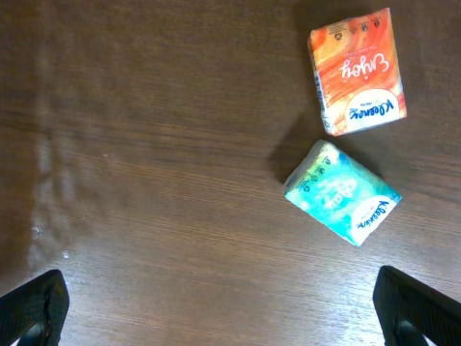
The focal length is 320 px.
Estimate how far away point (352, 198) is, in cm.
23.6
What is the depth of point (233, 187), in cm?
27.1
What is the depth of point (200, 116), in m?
0.258
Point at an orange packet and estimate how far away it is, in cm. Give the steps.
Location: (359, 82)
Edge pixels: (347, 19), (366, 128)
Span in the image = √((366 − 347)² + (128 − 19)²) = 111 px
Actual span ≈ 7.5 cm
Distance from the camera = focal length × actual span ÷ span in the image = 320 × 7.5 ÷ 111 = 21.6 cm
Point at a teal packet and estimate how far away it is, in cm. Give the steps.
Location: (332, 187)
Edge pixels: (299, 165), (380, 221)
Span in the image = √((380 − 299)² + (221 − 165)²) = 98 px
Actual span ≈ 7.5 cm
Distance from the camera = focal length × actual span ÷ span in the image = 320 × 7.5 ÷ 98 = 24.5 cm
